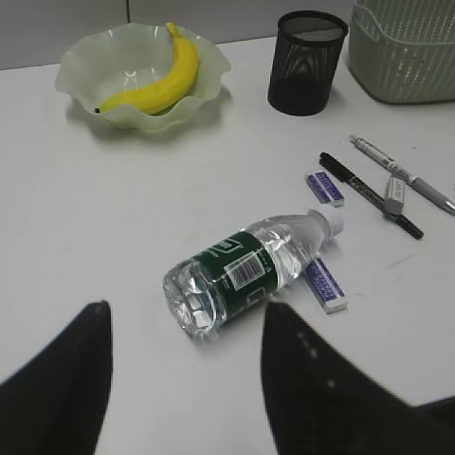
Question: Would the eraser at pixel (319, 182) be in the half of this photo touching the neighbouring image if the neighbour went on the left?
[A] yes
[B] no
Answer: B

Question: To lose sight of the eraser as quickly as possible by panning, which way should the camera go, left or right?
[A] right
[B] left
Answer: B

